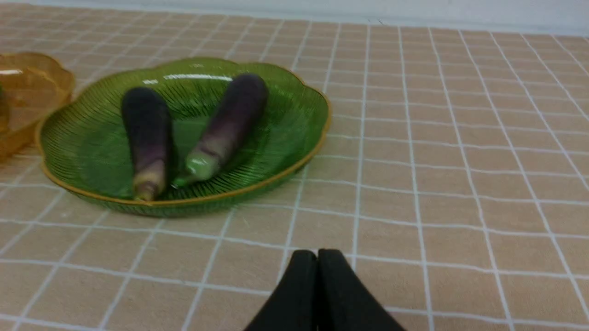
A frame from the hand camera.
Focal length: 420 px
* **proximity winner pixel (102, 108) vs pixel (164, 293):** pixel (164, 293)
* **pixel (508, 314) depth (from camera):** 258 mm
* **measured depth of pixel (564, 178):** 369 mm
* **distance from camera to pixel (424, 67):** 562 mm
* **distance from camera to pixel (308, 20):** 713 mm
